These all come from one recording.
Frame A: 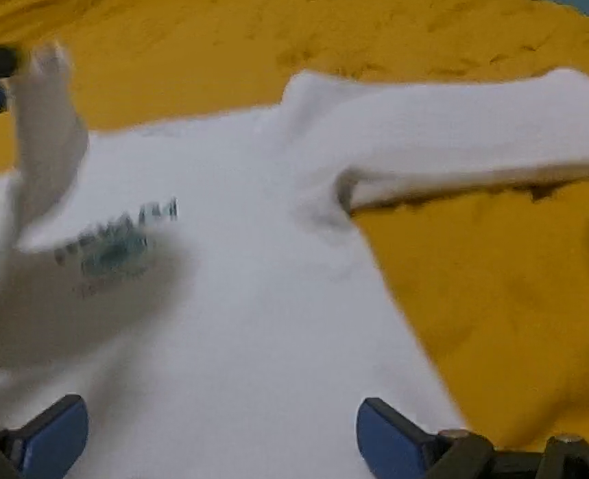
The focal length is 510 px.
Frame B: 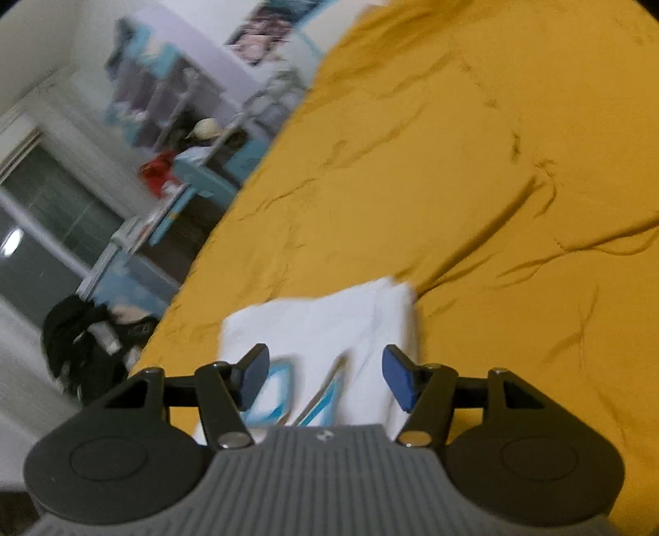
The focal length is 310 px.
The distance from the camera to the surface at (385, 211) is 370 millimeters.
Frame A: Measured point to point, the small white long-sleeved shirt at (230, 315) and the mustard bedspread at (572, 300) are 161 millimeters apart.
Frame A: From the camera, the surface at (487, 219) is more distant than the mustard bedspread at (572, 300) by 71 millimeters.
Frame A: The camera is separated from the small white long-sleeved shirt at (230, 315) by 251 millimeters.
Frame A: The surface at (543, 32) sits 531 millimeters from the camera.
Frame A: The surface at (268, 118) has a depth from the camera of 443 millimeters.
